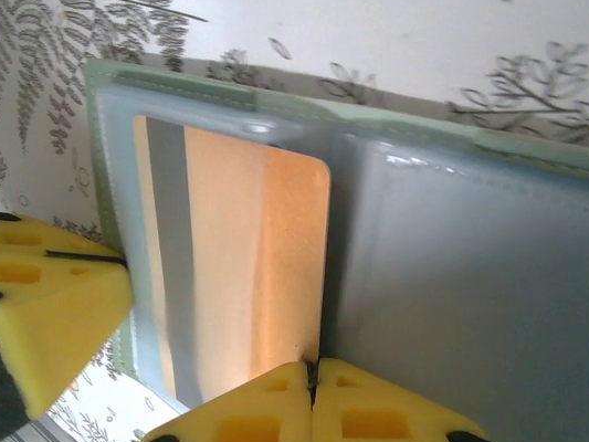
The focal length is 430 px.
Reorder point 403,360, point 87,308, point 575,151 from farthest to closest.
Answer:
point 87,308 → point 403,360 → point 575,151

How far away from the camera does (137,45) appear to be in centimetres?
11.1

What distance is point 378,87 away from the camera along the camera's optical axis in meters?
0.079

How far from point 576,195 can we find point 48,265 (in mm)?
120

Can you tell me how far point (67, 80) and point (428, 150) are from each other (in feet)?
0.365

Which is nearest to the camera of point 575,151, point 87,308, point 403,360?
point 575,151

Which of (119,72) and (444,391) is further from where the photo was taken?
(119,72)

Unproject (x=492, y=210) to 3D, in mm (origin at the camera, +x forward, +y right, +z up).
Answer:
(73, 34, 2)

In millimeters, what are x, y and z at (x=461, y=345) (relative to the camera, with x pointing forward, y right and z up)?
(80, 31, -23)

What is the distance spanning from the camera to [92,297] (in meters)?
0.115

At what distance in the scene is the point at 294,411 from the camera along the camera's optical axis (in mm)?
70

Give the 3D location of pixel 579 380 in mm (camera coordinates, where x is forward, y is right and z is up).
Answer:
(71, 49, -27)

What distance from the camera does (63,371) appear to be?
0.361 ft

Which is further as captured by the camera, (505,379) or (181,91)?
(181,91)

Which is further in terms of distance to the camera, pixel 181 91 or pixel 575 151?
pixel 181 91

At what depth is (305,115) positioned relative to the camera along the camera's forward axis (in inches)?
3.47

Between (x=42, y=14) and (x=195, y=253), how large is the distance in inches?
3.51

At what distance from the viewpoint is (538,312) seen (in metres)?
0.072

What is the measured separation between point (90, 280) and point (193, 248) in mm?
32

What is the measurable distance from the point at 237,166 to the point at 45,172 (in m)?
0.096

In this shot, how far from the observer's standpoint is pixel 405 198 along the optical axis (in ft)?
0.263

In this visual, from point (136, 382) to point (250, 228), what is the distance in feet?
0.322

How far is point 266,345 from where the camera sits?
0.099 meters
